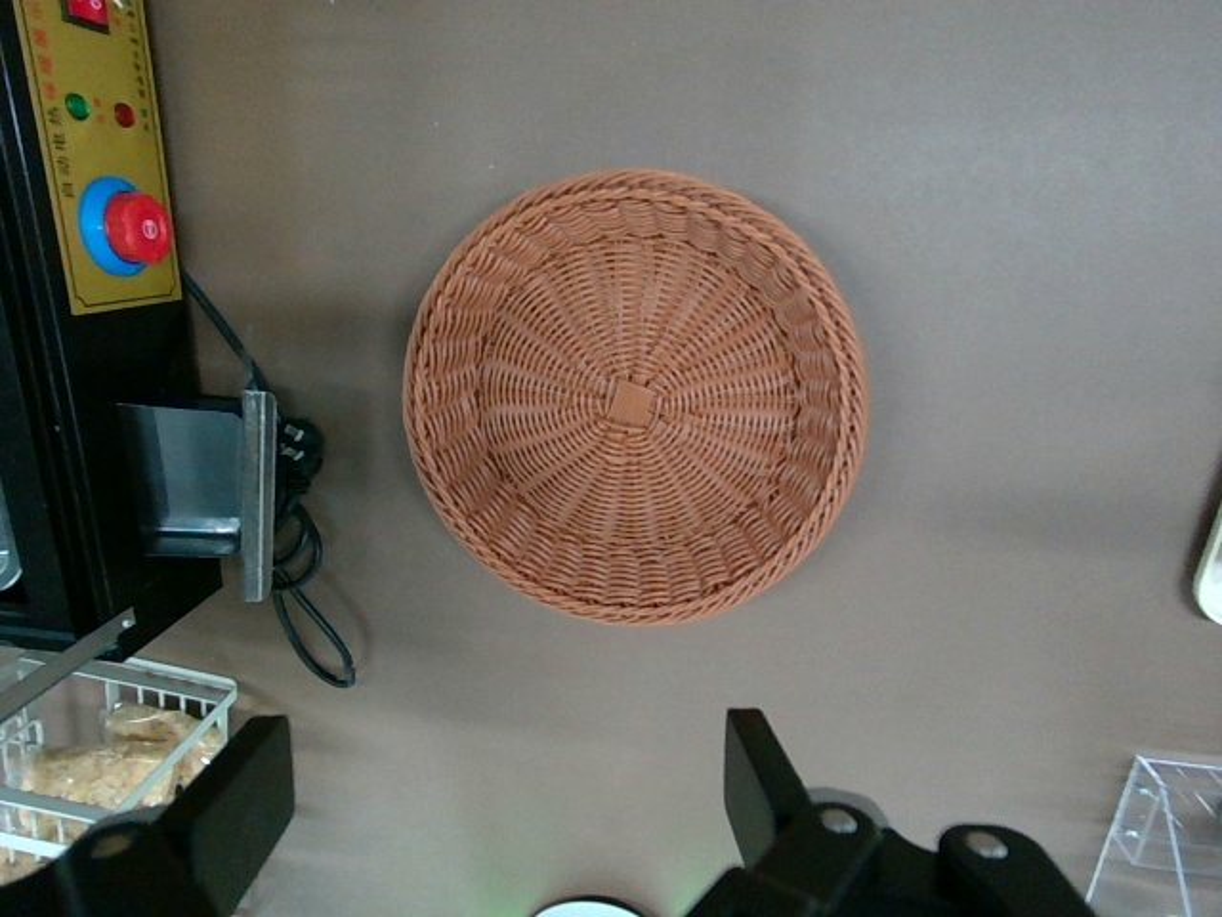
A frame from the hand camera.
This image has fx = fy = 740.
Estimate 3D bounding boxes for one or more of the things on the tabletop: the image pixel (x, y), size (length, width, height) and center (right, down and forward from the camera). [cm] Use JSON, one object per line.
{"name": "round wicker basket", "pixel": [631, 396], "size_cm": [28.1, 28.0, 5.8], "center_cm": [1.5, -3.4, 48.9]}

